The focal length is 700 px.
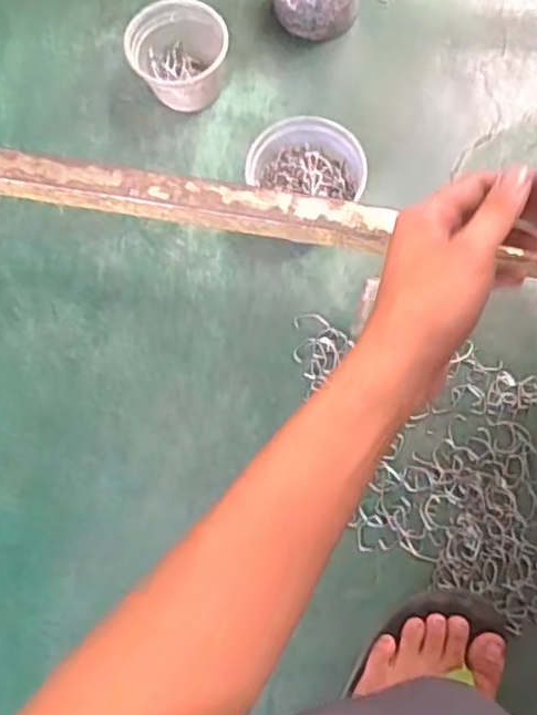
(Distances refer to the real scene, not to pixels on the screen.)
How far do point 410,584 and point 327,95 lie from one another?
1.705 ft

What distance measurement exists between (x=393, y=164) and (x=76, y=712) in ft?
1.983

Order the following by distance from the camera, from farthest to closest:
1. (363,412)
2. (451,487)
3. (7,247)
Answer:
(7,247) > (451,487) > (363,412)

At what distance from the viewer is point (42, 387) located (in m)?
0.712

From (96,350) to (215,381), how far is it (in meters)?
0.124

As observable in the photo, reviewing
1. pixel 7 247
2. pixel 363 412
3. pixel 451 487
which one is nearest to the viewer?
pixel 363 412

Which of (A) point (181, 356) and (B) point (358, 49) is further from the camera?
(B) point (358, 49)

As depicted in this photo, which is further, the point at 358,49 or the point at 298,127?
the point at 358,49

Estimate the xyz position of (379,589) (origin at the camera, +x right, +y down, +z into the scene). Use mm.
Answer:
(100, 208, 635)

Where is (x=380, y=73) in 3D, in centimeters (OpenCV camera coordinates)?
(12.6, -32.1, 76.9)

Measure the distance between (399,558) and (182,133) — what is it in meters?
0.496

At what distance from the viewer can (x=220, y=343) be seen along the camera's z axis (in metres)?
0.707

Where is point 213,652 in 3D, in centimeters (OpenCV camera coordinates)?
(-2.3, 12.9, 31.9)

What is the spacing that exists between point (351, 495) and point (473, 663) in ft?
1.052

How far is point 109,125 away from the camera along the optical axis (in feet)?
2.524

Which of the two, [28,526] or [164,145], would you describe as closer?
[28,526]

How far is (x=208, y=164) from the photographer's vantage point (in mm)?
755

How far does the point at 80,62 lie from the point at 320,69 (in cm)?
26.9

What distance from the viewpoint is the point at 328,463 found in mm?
338

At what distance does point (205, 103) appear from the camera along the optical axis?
2.503 feet

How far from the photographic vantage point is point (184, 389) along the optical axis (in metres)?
0.696

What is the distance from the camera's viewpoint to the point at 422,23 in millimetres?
780

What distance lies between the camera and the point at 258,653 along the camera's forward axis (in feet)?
1.073
